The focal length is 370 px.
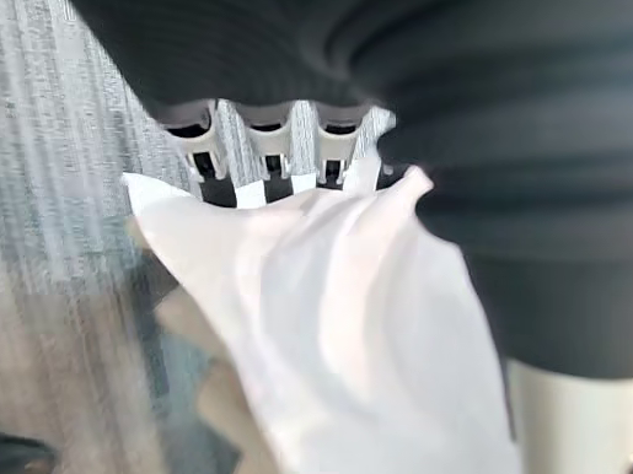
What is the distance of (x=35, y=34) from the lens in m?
0.446

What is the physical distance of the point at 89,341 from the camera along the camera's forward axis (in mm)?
489

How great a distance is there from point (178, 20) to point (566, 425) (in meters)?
0.099

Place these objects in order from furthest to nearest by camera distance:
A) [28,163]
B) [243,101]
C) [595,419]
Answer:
1. [28,163]
2. [243,101]
3. [595,419]

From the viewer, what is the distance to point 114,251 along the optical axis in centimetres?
49.8

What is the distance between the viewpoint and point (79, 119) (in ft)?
1.549

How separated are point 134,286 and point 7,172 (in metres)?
0.200

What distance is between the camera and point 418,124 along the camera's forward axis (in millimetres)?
63

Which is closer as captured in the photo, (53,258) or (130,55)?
(130,55)

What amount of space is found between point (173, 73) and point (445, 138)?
0.060 m

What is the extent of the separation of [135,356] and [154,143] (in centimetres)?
30.0

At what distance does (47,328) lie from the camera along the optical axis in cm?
46.7

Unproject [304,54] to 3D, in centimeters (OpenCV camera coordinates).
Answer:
(-0.2, -3.5, 7.2)

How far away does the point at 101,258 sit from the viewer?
1.612 feet

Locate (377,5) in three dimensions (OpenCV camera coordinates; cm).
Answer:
(0.9, -3.3, 5.4)

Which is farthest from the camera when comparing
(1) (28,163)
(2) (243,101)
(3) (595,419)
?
(1) (28,163)

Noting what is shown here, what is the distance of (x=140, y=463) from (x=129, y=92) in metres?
0.517

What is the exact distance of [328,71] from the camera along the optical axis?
0.242 ft

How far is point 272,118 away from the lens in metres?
0.112

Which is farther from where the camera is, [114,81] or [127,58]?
[114,81]

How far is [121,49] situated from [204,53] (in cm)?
1.8

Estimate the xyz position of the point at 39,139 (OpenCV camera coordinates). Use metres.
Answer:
(-0.339, -0.119, 0.454)
